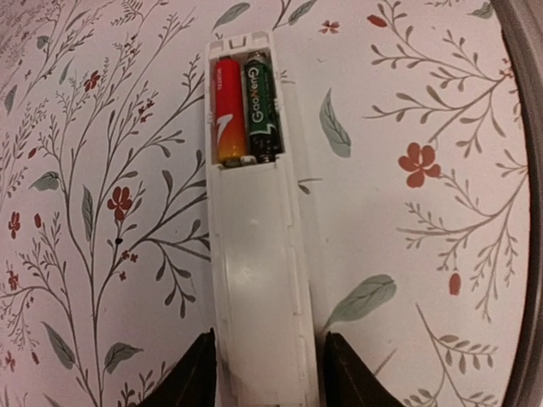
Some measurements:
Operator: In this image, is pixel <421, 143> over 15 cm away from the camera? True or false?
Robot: false
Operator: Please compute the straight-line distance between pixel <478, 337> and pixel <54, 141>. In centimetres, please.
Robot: 23.9 cm
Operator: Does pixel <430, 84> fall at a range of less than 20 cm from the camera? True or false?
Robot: true
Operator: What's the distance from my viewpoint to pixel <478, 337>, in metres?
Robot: 0.085 m
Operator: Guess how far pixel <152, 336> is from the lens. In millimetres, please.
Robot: 106 mm
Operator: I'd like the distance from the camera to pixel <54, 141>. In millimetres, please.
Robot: 141 mm
